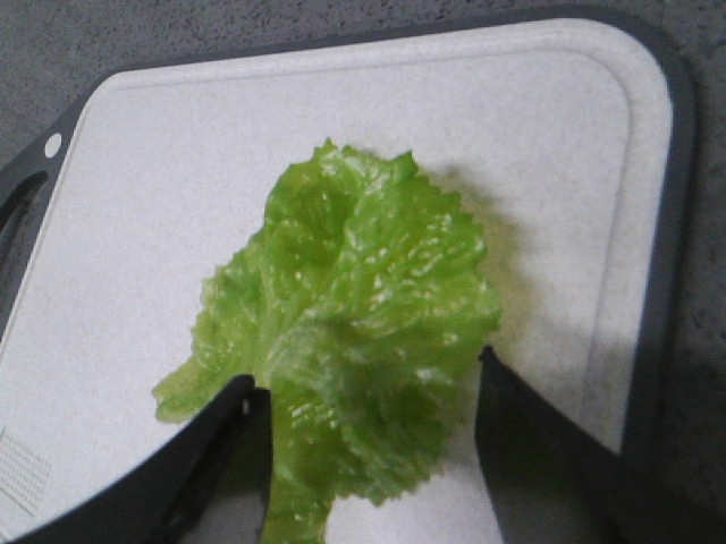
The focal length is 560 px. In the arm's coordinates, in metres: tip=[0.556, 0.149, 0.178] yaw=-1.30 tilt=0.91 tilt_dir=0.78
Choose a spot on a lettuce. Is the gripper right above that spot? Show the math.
Lettuce: pixel (356, 306)
Where the gripper would land: (441, 425)
Offset right in the picture ≈ -0.018 m
Offset up in the picture ≈ 0.032 m
Picture right, in the arm's axes = (cos(yaw), sin(yaw)) = (cos(-1.30), sin(-1.30)) = (0.267, -0.964)
Picture up, in the arm's axes = (-sin(yaw), cos(yaw)) = (0.964, 0.267)
Move = offset right × picture right + offset up × picture up = -0.018 × (0.267, -0.964) + 0.032 × (0.964, 0.267) = (0.026, 0.026) m
Target = tip + move = (0.556, 0.149) + (0.026, 0.026) = (0.582, 0.175) m
Length of the move = √(0.026² + 0.026²) = 0.037 m
Lined up (within 0.02 m)? 0.037 ≥ 0.02, so no
